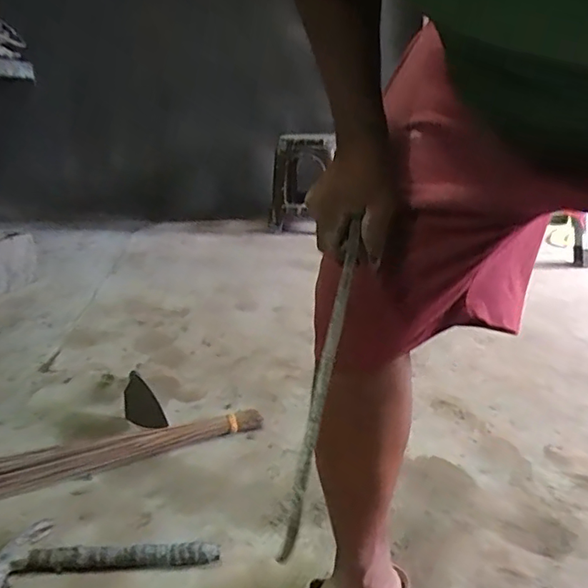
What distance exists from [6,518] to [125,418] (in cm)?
34.4

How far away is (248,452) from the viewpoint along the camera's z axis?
110.2cm

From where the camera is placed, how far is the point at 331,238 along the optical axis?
504 millimetres

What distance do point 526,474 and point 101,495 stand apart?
80.0cm

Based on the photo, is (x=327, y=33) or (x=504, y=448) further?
(x=504, y=448)

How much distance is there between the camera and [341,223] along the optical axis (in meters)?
0.498

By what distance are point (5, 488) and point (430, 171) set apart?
0.955 m

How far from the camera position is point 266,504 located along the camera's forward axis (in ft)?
3.079

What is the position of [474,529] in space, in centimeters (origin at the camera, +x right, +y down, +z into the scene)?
(30.4, 39.7, 87.9)

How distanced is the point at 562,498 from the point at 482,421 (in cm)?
23.8

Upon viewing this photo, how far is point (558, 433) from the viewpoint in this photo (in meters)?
1.164

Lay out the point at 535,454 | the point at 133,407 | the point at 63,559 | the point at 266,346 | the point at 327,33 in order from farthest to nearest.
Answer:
the point at 266,346
the point at 133,407
the point at 535,454
the point at 63,559
the point at 327,33

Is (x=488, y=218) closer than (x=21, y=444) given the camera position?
Yes

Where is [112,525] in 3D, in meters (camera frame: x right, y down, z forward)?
(-0.314, 0.401, 0.898)

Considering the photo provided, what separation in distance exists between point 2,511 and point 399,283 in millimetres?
837

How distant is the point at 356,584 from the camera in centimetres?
66.2

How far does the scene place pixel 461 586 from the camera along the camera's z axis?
768mm

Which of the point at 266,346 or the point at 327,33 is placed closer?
the point at 327,33

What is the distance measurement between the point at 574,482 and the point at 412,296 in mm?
699

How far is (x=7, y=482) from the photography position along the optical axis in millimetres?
988

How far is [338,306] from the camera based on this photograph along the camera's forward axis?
1.502 ft

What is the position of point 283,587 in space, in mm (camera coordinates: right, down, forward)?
(-16, 443, 785)

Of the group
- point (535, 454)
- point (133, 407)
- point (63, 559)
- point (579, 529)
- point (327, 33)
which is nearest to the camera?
point (327, 33)
